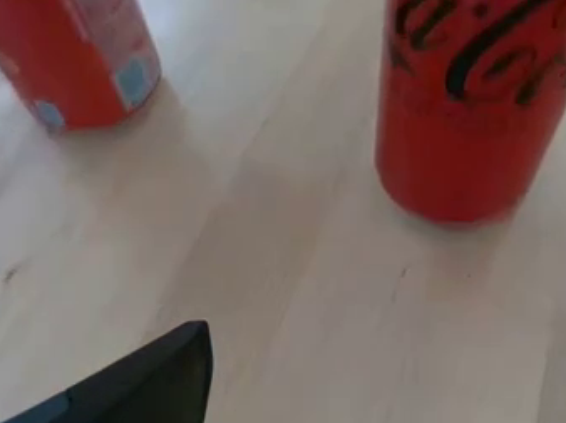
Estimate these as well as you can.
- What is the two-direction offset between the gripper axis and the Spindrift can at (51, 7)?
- 0.115 metres left, then 0.073 metres up
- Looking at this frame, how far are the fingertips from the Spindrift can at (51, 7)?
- 0.179 metres
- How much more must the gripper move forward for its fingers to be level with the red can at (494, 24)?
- 0.053 metres
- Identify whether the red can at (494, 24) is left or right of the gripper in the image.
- Right
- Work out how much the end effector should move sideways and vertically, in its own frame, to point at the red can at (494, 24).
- 0.029 metres right, then 0.063 metres up
